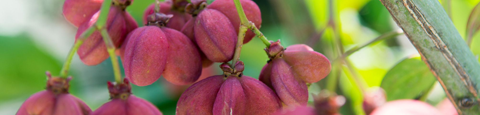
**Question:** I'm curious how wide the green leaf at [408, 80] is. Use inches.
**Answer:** approximately 0.3 inches

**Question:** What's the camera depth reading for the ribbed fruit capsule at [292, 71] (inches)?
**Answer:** approximately 3.0 inches

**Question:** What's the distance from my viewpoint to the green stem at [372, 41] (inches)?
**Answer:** approximately 3.9 inches

